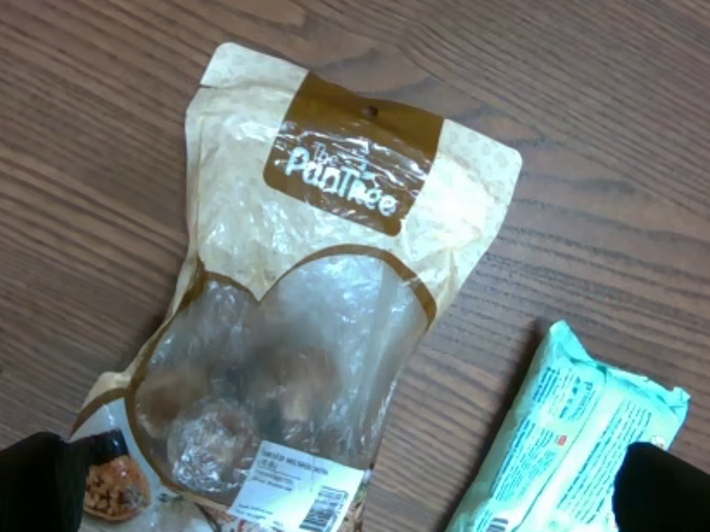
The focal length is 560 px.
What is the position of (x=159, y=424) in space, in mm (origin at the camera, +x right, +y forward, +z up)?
(-80, 227, -65)

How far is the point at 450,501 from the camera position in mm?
279

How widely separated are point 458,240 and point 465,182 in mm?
28

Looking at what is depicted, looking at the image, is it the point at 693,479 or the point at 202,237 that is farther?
the point at 202,237

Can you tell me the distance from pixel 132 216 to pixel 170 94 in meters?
0.061

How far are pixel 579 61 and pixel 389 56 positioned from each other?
3.81 inches

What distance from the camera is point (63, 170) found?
0.260 metres

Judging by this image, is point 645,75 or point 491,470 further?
point 645,75

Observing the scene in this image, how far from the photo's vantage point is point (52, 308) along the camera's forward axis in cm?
26.0

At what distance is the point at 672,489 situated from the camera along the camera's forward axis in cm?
8.1

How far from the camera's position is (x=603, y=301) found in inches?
11.27

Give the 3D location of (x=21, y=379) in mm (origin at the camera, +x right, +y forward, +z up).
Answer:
(-157, 259, -53)

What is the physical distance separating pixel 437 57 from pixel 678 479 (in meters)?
0.238

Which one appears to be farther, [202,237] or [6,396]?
[6,396]

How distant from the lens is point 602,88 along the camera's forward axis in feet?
0.937

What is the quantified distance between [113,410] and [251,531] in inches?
3.12

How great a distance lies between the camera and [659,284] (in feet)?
0.948

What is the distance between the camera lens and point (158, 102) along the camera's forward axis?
264mm

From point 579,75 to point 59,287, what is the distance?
10.82 inches

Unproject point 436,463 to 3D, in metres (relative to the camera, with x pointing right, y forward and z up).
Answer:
(0.040, 0.279, -0.098)

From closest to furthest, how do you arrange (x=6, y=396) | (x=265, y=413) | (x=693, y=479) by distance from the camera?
(x=693, y=479) → (x=265, y=413) → (x=6, y=396)

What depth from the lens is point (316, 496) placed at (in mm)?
238

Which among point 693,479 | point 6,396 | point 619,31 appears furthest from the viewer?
point 619,31
